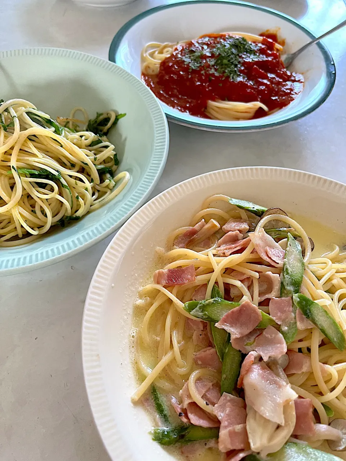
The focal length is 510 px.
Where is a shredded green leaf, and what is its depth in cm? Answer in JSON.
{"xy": [101, 124], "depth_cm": 37.2}
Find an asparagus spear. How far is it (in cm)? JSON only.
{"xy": [291, 283], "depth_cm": 28.5}
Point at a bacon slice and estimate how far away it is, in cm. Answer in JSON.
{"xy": [267, 392], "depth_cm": 25.1}
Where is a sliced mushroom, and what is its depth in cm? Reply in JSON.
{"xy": [274, 221], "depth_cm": 31.9}
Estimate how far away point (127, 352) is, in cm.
27.4
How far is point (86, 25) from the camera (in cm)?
50.3
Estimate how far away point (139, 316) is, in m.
0.290
